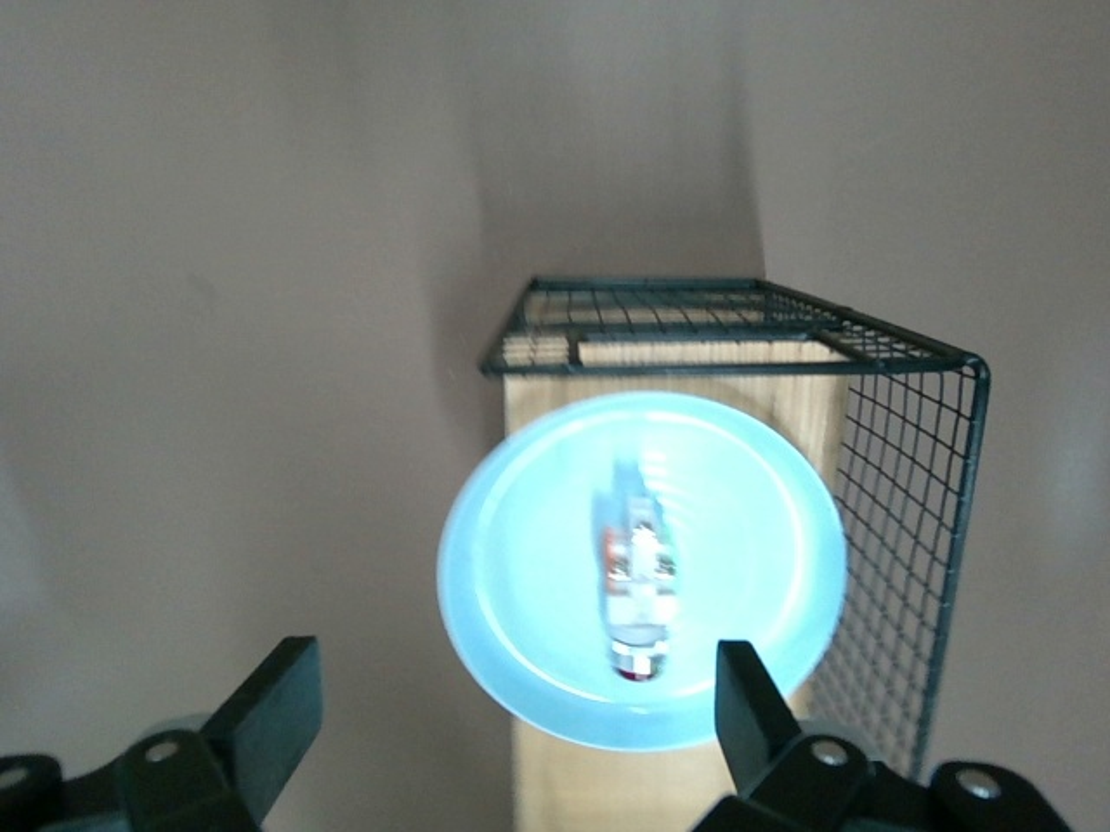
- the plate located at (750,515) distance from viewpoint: 313mm
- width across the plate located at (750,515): 184mm
